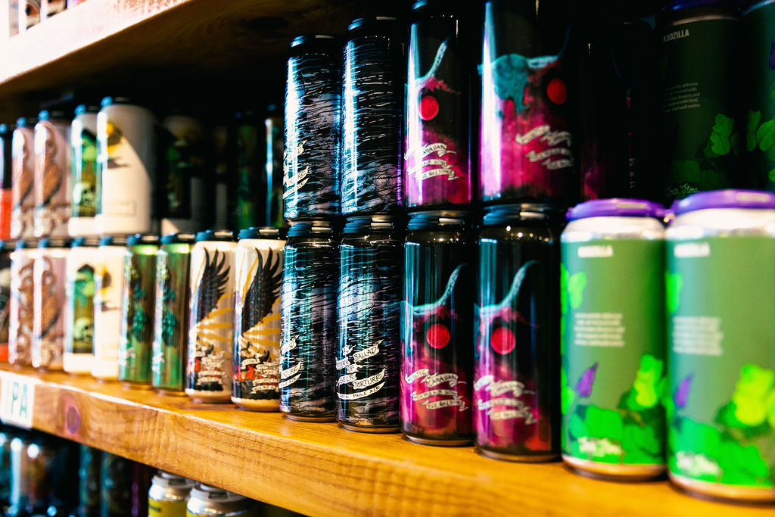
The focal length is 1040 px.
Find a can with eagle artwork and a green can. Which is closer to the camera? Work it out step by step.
Can with eagle artwork: at (258, 319), depth ≈ 87.0 cm
Green can: at (614, 338), depth ≈ 63.5 cm
Compare the depths: 63.5 < 87.0
Closer: green can
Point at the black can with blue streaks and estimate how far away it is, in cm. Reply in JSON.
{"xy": [369, 324], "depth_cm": 77.1}
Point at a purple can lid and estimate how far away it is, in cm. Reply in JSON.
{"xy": [616, 208], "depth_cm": 63.7}
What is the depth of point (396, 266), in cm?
77.1
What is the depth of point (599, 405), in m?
0.636
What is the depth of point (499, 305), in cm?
68.3
